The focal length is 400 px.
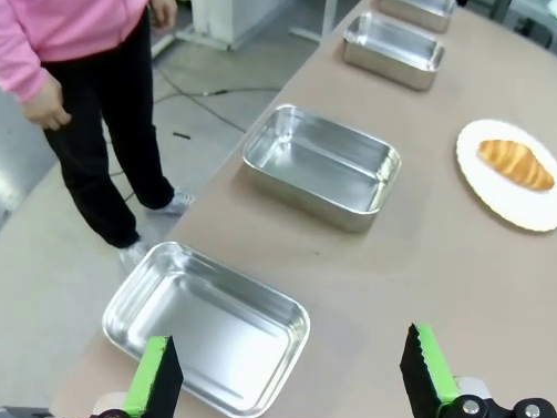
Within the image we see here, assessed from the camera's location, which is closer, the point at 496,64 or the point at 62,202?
the point at 496,64

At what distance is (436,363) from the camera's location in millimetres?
112

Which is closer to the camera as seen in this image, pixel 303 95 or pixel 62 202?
pixel 303 95

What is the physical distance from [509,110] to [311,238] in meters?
0.522

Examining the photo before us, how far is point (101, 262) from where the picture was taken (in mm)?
1369

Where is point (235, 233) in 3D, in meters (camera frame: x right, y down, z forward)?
(-0.053, 0.030, 0.492)

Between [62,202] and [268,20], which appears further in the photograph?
[268,20]

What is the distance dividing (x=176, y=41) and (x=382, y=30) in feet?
6.163

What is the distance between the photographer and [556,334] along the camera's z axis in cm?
43.0

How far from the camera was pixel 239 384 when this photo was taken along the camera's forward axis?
384mm

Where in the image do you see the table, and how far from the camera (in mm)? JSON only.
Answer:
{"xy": [439, 285], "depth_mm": 466}

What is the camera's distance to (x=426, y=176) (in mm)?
567

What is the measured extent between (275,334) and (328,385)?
8.0 cm

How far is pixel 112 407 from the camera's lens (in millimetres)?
96

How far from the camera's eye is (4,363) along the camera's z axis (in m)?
1.098

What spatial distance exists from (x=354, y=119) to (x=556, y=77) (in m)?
0.656

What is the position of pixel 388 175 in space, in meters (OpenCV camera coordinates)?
(0.151, -0.047, 0.536)

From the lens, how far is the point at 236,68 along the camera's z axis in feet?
7.029
